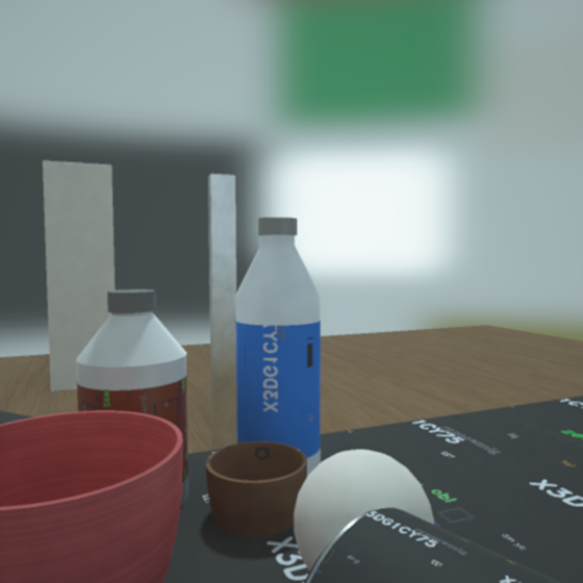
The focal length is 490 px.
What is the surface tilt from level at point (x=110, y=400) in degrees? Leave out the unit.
90
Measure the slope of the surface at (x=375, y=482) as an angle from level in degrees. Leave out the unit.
35
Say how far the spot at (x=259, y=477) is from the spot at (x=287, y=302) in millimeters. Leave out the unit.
122
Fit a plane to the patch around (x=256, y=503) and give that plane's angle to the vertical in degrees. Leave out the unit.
4
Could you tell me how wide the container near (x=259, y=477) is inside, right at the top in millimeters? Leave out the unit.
59
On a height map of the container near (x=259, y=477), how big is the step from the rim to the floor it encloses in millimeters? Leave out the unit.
31
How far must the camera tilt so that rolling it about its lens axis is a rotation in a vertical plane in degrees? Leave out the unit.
4
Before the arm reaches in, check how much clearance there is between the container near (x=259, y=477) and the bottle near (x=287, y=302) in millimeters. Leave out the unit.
10
